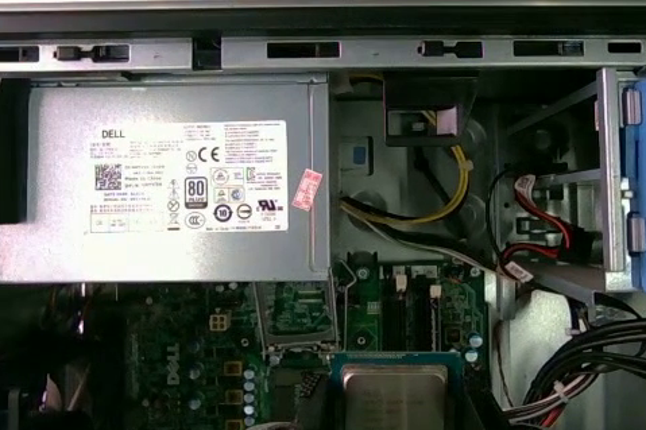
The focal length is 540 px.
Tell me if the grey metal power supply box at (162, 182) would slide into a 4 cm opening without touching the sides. nope
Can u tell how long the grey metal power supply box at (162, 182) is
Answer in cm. roughly 12 cm
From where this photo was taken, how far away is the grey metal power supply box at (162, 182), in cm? roughly 21 cm
